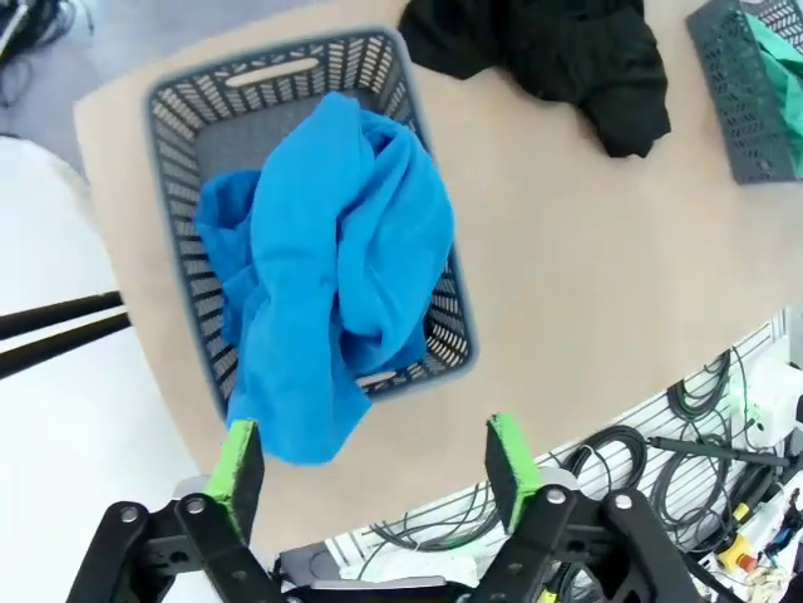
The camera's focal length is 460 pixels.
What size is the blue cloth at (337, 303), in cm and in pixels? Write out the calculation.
Actual span ≈ 20.7 cm
Opposite edges: (307, 118), (357, 421)
Span in pixels = √((357 − 307)² + (421 − 118)²) = 307 px
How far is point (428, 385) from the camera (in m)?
0.370
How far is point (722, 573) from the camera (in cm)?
71.9
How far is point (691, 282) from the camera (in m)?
0.543
